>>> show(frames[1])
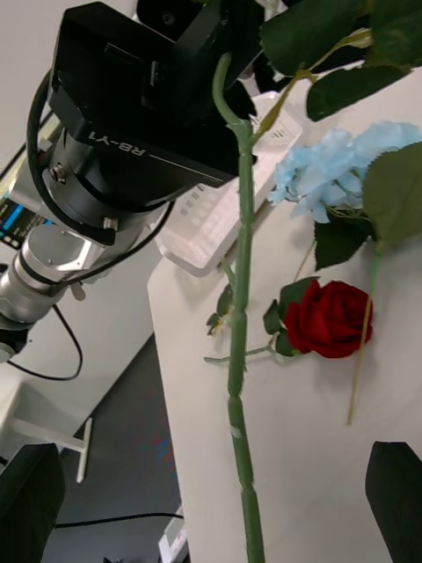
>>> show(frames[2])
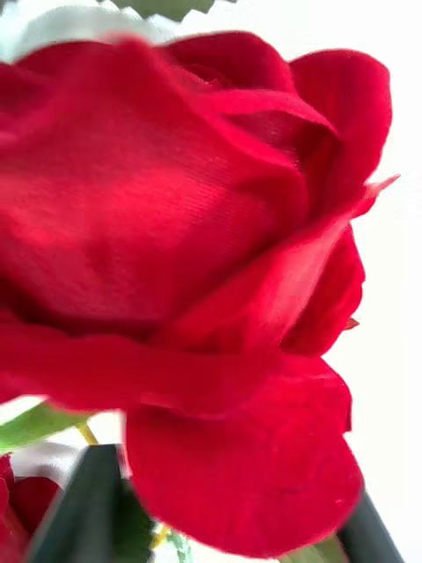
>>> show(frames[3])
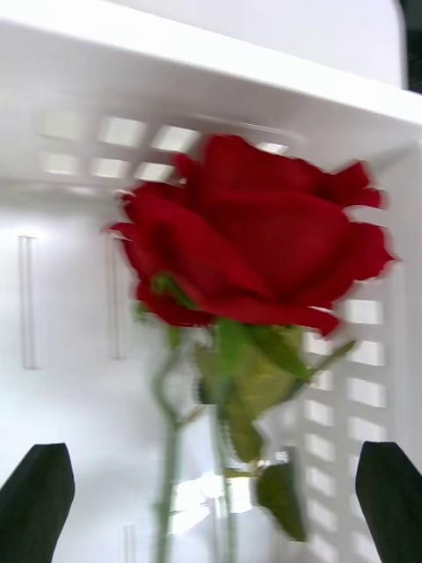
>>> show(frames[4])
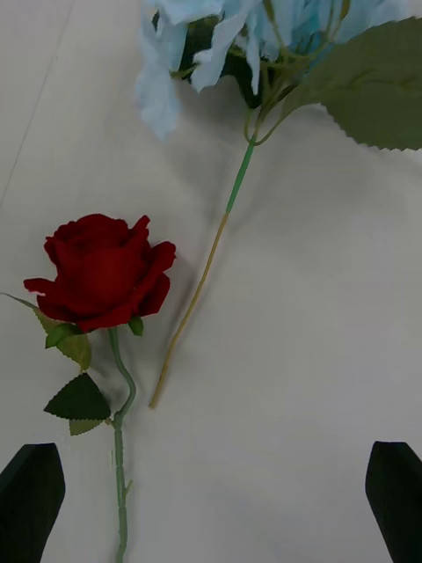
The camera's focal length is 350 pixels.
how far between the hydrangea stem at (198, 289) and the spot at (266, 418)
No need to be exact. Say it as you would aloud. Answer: Ten centimetres
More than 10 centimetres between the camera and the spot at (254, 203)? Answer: Yep
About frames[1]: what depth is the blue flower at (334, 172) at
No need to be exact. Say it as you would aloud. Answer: Thirty-four centimetres
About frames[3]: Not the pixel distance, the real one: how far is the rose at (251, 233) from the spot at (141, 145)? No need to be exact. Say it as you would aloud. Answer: Seven centimetres
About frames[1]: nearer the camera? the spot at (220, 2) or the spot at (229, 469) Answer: The spot at (220, 2)
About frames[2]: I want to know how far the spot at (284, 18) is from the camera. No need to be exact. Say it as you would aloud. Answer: Eight centimetres
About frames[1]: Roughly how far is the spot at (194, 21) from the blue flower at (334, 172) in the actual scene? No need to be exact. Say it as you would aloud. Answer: Twenty-three centimetres
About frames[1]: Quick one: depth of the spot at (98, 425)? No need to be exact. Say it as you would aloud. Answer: Two hundred ninety-five centimetres
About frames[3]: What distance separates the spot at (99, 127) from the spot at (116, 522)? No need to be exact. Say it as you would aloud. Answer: Twenty-two centimetres
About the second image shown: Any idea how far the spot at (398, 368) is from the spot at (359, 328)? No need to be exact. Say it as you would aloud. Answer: Two centimetres
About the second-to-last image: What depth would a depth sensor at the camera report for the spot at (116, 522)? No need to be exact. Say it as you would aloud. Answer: Twenty-one centimetres
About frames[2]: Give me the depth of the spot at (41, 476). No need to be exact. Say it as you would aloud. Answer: Thirteen centimetres
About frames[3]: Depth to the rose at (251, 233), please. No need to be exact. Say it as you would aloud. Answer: Fifteen centimetres
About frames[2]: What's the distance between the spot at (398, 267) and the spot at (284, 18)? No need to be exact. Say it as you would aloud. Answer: Seven centimetres
